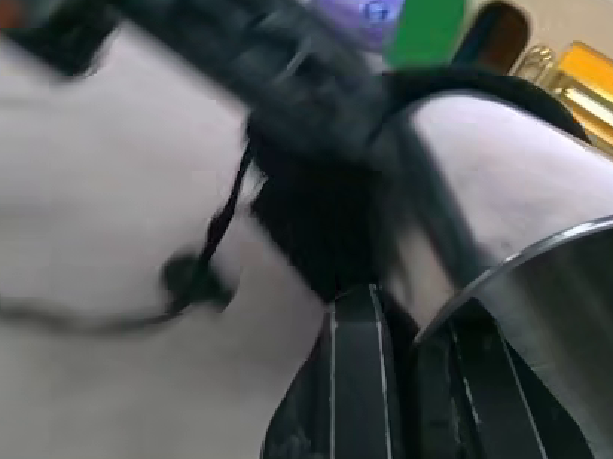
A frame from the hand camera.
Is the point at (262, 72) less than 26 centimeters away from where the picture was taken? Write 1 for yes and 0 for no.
1
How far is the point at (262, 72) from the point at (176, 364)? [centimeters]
8.9 centimeters
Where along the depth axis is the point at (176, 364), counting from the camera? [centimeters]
16.7 centimeters
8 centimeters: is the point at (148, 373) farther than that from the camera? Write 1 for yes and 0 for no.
1
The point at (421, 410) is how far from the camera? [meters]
0.065 meters
